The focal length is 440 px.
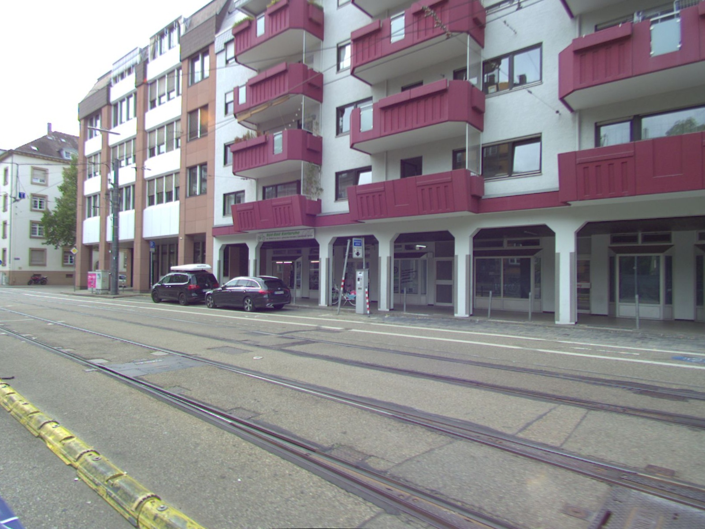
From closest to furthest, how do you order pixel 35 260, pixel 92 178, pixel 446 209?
pixel 446 209, pixel 92 178, pixel 35 260

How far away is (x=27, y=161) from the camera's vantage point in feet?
162

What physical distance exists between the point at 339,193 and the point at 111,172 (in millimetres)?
23719

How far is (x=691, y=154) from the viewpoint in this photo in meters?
10.7

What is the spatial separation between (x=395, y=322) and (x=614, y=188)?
7032 mm

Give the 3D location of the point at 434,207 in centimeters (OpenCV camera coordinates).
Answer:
(268, -182, 1468)

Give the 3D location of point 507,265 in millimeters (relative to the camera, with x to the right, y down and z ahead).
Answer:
(6227, 25, 18206)

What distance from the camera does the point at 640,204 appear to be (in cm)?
1241

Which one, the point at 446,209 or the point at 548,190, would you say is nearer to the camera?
the point at 548,190

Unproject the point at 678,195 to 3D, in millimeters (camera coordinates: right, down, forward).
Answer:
(8348, -1712, 11916)

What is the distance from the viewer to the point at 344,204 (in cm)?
1863

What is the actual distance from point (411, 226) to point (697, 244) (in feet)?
29.5

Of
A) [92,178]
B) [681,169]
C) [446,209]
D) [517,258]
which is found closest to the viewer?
[681,169]

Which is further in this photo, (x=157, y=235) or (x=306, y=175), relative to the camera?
(x=157, y=235)

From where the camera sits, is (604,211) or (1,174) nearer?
(604,211)

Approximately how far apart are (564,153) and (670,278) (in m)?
6.60

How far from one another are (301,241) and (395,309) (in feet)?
19.7

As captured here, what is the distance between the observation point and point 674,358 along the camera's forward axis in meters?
8.25

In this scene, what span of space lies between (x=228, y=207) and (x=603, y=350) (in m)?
20.0

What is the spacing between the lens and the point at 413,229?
54.3ft

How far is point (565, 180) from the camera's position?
12.3 m

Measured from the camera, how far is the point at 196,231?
25.6m

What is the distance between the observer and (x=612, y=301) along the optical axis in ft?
52.9
